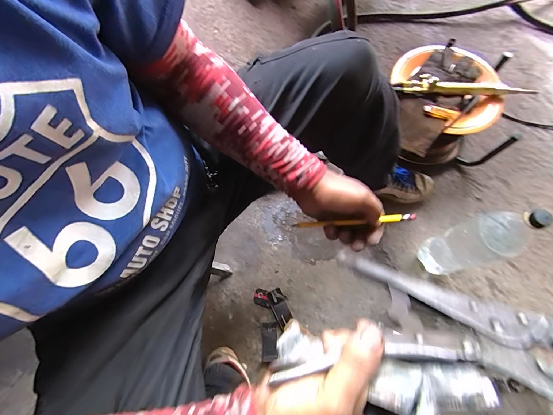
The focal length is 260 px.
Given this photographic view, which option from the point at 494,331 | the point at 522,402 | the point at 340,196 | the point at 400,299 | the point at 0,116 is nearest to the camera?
the point at 0,116

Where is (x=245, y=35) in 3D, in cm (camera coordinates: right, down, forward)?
(-12.8, -70.1, 107.9)

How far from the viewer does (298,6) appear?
3.737ft

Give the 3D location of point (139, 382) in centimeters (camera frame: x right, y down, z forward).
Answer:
(-13.5, 17.3, 26.1)

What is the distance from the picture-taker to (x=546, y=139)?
878mm

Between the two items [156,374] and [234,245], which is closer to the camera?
[156,374]

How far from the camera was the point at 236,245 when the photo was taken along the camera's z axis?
76.2cm

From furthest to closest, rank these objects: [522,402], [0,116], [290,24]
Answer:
[290,24], [522,402], [0,116]

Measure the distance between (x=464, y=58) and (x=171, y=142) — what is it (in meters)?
0.833

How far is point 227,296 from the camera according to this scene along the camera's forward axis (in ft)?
2.360

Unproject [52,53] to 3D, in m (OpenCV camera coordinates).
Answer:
(-0.121, -0.083, 0.142)

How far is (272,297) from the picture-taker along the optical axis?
2.297 ft

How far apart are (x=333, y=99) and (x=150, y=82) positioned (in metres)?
0.253

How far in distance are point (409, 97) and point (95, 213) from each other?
741mm

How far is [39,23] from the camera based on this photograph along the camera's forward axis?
0.433 feet

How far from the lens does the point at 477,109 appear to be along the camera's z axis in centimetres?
67.7

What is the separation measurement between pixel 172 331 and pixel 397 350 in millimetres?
231

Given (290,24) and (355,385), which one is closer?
(355,385)

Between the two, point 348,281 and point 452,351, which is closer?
point 452,351

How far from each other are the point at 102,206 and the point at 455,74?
88.5cm

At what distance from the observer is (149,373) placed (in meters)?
0.266

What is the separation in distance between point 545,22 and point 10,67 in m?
1.716

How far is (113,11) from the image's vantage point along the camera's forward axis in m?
0.193
